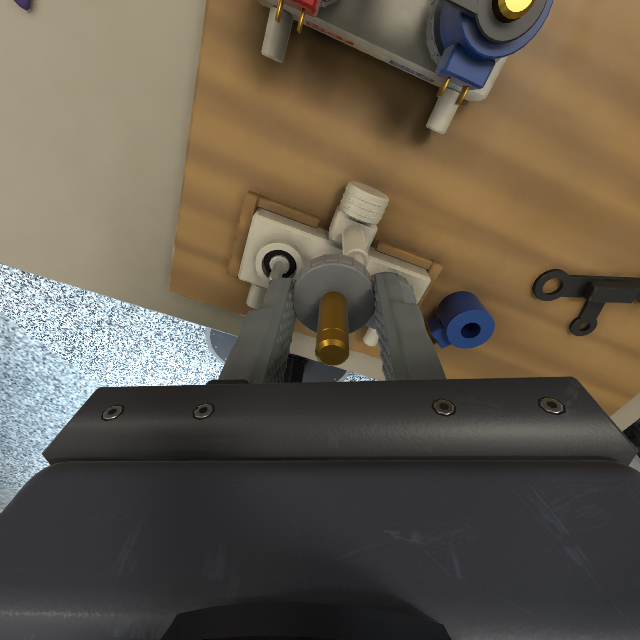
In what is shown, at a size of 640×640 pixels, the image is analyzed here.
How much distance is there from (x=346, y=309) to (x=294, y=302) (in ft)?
0.08

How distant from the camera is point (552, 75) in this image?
17.8 centimetres

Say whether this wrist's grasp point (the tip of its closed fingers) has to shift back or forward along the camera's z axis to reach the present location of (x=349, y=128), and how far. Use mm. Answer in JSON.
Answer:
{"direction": "forward", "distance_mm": 32}

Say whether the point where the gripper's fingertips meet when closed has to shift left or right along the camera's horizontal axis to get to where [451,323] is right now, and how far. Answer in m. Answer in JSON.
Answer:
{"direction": "right", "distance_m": 0.082}

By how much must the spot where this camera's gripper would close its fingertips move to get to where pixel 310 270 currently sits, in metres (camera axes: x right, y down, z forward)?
(-0.011, -0.009, -0.017)

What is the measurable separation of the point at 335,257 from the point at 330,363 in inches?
1.99

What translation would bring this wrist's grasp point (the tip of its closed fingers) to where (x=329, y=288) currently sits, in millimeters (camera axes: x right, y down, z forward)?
(-3, -1, -13)

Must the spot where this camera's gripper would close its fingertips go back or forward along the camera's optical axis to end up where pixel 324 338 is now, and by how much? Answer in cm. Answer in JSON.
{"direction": "back", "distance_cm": 4.2}

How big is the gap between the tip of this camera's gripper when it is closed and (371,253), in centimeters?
6.9

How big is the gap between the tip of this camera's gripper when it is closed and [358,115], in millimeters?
107

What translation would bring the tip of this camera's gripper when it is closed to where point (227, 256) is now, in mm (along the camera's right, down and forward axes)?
(-72, -32, 77)

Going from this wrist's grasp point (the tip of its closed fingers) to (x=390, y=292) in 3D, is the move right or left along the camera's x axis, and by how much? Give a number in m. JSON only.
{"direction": "right", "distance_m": 0.022}

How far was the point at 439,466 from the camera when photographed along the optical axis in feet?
0.19

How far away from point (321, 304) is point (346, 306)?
11 mm

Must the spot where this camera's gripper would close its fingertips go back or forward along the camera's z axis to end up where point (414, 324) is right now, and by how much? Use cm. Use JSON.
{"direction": "back", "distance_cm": 4.6}

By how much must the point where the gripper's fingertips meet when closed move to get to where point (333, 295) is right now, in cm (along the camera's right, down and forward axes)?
(-0.1, 0.2, -1.6)

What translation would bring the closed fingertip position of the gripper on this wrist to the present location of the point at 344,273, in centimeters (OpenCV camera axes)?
(0.4, -0.7, -1.7)

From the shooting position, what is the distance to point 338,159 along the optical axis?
20.4 cm

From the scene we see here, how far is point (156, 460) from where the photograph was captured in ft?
0.22

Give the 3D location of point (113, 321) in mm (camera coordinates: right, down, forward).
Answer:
(-812, 6, 1340)
